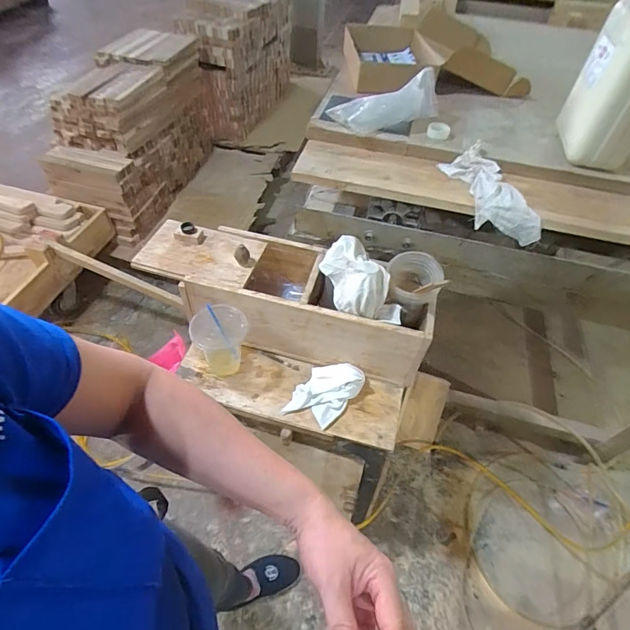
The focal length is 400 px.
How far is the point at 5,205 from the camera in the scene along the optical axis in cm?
144.0

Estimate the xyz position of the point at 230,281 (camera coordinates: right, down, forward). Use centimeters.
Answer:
(-17.6, -6.9, 82.1)

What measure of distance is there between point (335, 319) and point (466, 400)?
2.564 ft

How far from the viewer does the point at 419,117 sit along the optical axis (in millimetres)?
878

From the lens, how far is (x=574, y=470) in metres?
1.327

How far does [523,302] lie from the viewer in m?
0.927

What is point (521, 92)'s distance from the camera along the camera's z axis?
102.7 centimetres

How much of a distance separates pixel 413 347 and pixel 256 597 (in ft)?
2.719

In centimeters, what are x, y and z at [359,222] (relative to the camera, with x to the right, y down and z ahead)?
(9.7, -19.9, 85.6)

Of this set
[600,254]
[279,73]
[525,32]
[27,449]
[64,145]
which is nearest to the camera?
[27,449]

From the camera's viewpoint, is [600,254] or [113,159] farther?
[113,159]

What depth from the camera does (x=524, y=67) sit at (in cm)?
124.7

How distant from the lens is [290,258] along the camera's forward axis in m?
0.921

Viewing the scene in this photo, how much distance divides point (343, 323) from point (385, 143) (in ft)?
1.384

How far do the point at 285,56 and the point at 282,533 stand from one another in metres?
2.512

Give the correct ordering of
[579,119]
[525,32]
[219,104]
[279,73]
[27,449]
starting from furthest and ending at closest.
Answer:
[279,73]
[219,104]
[525,32]
[579,119]
[27,449]

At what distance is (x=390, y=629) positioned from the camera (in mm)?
267

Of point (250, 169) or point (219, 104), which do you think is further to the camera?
point (250, 169)

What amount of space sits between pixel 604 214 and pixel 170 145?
5.132 ft

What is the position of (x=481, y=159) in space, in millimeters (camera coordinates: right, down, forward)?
(346, -323, 824)

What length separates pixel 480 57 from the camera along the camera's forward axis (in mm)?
954

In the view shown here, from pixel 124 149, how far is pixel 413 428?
1.473 meters
